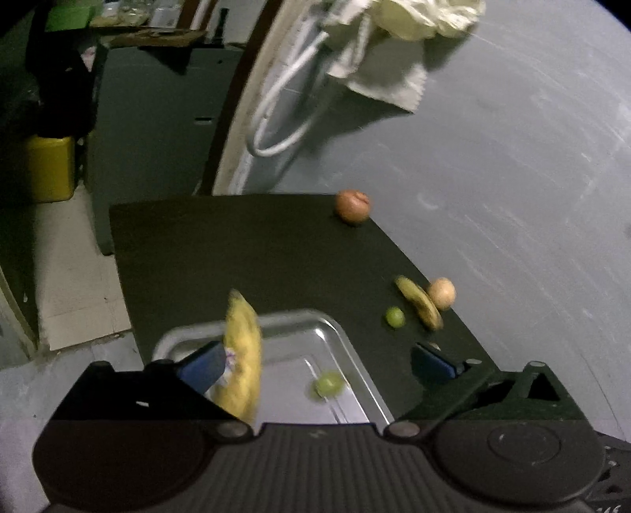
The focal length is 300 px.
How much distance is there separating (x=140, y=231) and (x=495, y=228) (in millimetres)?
529

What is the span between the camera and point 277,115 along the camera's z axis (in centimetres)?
64.9

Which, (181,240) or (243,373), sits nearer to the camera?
(243,373)

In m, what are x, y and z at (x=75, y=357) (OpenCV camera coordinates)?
(-0.866, 0.296, 0.734)

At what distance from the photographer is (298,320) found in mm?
318

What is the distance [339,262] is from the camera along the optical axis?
448mm

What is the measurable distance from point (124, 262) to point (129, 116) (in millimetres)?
770

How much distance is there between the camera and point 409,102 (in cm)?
46.7

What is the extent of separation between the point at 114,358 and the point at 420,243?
102.9 centimetres

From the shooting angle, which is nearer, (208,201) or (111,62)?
(208,201)

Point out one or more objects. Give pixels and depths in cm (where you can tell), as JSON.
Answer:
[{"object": "black table", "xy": [256, 257], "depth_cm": 37.6}, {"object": "yellow container", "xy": [49, 168]}, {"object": "yellow banana", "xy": [241, 355], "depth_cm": 23.8}, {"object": "green round fruit", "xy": [327, 385], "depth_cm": 27.4}, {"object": "metal tray", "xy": [355, 355], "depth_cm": 32.0}]

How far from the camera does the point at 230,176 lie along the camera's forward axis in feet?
2.470

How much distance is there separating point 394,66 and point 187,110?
756 millimetres

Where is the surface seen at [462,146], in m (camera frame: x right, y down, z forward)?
(0.248, -0.220, 0.432)

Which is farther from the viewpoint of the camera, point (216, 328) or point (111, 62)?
point (111, 62)

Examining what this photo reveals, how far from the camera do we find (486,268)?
1.479ft

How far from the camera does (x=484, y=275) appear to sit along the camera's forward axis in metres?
0.455

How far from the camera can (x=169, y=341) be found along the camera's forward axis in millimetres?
232
